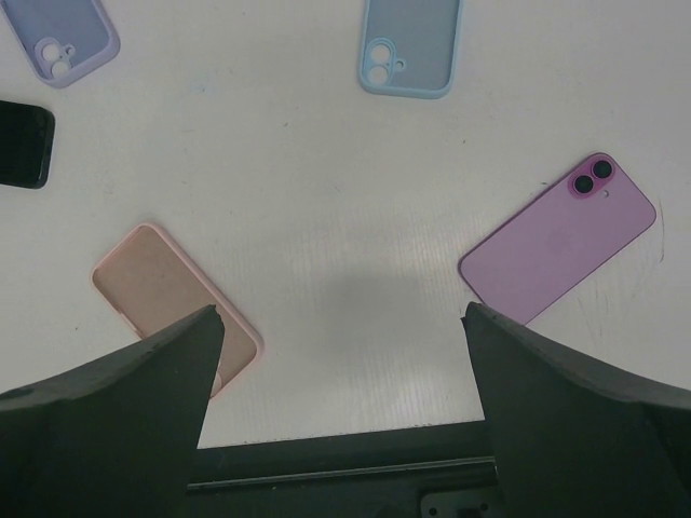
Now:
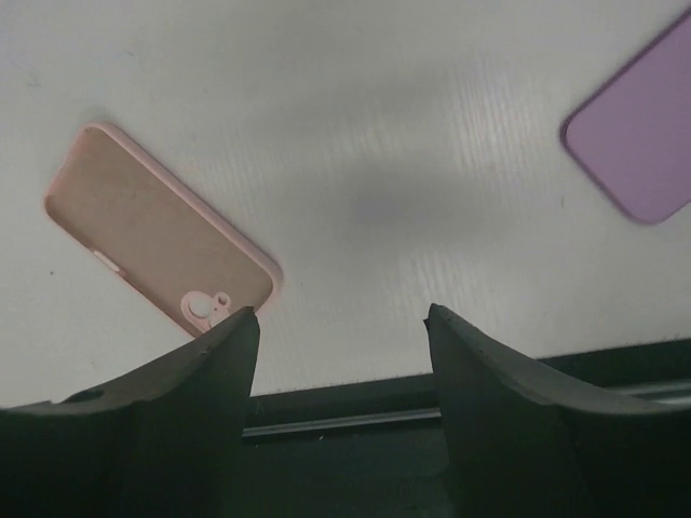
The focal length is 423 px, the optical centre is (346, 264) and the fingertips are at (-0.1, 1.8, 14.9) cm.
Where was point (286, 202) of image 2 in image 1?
[275, 293]
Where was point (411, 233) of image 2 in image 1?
[361, 326]
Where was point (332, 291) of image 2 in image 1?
[299, 363]
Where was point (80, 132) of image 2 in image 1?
[135, 228]
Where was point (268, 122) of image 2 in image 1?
[270, 237]
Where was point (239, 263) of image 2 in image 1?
[233, 333]
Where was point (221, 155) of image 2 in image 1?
[234, 256]
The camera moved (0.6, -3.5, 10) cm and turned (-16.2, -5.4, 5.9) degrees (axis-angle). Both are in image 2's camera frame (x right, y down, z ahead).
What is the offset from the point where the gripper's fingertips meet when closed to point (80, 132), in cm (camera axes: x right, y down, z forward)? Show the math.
In image 1: (135, 228)
Lens distortion: small
Corrected for the turn = (135, 228) rotated by (16.2, 5.4, -5.9) degrees = (163, 127)
Shift in x = 163 − 80 = 83 px
Pixels from centre = 163 − 346 = -183 px
Depth = (focal length × move right − pixels from centre × move ahead) / shift = (423 × 0.6 − (-183) × 10) / 83 = (253.8 − (-1830)) / 83 = 2083.8 / 83 = 25.1 cm
Right of the camera ≈ -16.0 cm
Down from the camera ≈ -8.0 cm
From the fingertips = (right, down, depth) − fingertips = (-16.0, -8.0, 25.1) − (-0.1, 1.8, 14.9) = (-15.9, -9.8, 10.2) cm
Between the fingers? no
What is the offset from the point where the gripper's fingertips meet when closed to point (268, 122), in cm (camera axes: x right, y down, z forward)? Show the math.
In image 1: (270, 237)
Lens distortion: small
Corrected for the turn = (270, 237) rotated by (16.2, 5.4, -5.9) degrees = (299, 119)
Shift in x = 299 − 268 = 31 px
Pixels from centre = 299 − 346 = -47 px
Depth = (focal length × move right − pixels from centre × move ahead) / shift = (423 × 0.6 − (-47) × 10) / 31 = (253.8 − (-470)) / 31 = 723.8 / 31 = 23.3 cm
Right of the camera = (x − centre x) × depth / focal length = (268 − 346) × 23.3 / 423 = -4.3 cm
Down from the camera = (y − centre y) × depth / focal length = (122 − 264) × 23.3 / 423 = -7.8 cm
From the fingertips = (right, down, depth) − fingertips = (-4.3, -7.8, 23.3) − (-0.1, 1.8, 14.9) = (-4.2, -9.6, 8.4) cm
Between the fingers? no
